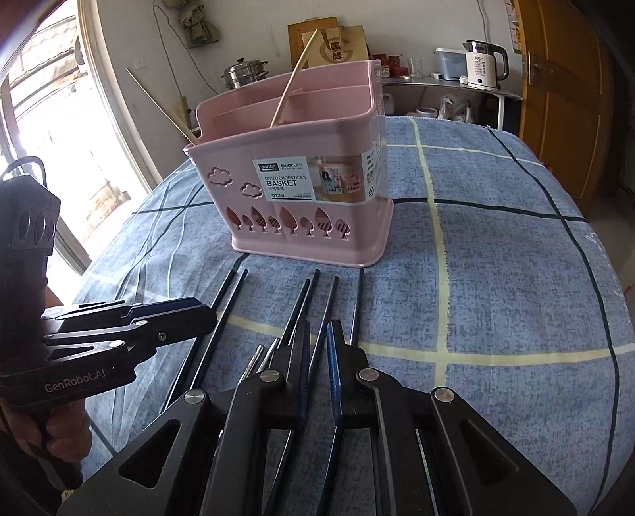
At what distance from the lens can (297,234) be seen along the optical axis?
18.8cm

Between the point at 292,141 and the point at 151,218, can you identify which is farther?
the point at 151,218

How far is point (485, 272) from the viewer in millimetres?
148

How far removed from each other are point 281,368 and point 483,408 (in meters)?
0.112

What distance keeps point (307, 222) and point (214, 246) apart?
116 mm

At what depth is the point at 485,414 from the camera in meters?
0.090

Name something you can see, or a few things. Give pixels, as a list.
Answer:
- dark chopstick (324,318)
- kettle (482,66)

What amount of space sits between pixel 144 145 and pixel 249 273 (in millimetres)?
1345

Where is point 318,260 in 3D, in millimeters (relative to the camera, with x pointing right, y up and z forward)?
(2, 5, 192)

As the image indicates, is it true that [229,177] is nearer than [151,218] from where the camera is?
Yes

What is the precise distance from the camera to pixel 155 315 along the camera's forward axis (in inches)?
4.44

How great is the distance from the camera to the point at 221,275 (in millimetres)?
207

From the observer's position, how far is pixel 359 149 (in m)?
0.120

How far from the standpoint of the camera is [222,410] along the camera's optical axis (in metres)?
0.065

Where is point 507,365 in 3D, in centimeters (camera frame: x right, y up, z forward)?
(11.4, -5.8, 10.3)

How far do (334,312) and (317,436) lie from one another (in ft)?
0.261

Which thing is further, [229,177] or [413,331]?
[229,177]

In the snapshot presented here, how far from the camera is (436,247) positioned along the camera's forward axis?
175mm
